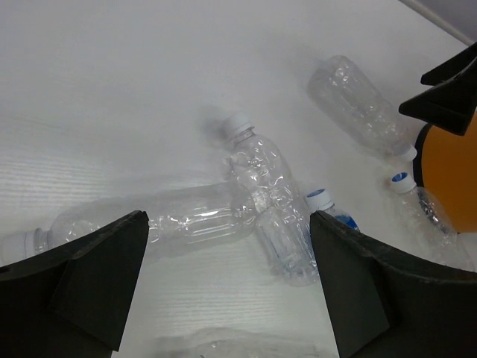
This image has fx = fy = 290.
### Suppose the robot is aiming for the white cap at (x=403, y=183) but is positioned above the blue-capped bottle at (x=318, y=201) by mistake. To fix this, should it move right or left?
Right.

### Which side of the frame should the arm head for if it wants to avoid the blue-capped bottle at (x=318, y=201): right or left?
Left.

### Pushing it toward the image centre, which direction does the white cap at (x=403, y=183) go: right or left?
Left.

